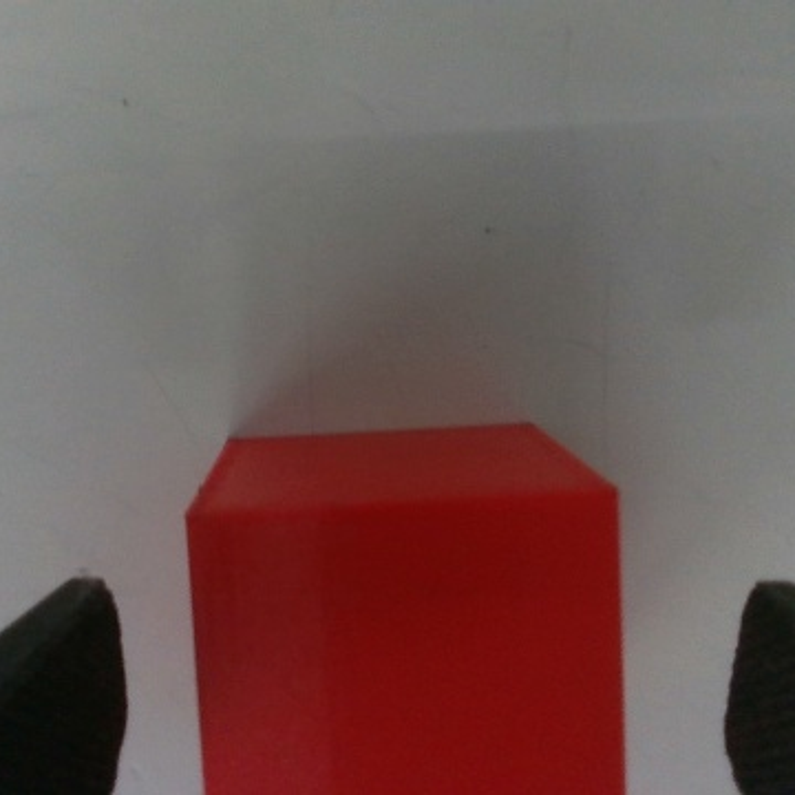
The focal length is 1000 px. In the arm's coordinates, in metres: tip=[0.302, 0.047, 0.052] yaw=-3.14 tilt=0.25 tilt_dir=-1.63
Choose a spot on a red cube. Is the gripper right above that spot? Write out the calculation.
Red cube: pixel (405, 608)
Spot straight below the gripper: (427, 661)
Offset right in the image ≈ -0.003 m
Offset up in the image ≈ 0.007 m
Image right, in the arm's axes = (cos(yaw), sin(yaw)) = (cos(-3.14), sin(-3.14)) = (-1.000, -0.002)
Image up, in the arm's axes = (-sin(yaw), cos(yaw)) = (0.002, -1.000)
Move = offset right × image right + offset up × image up = -0.003 × (-1.000, -0.002) + 0.007 × (0.002, -1.000) = (0.003, -0.007) m
Target = tip + move = (0.302, 0.047) + (0.003, -0.007) = (0.305, 0.040) m
Distance to move = √(0.003² + (-0.007)²) = 0.008 m
Lined up (within 0.02 m)? 0.008 < 0.02, so yes
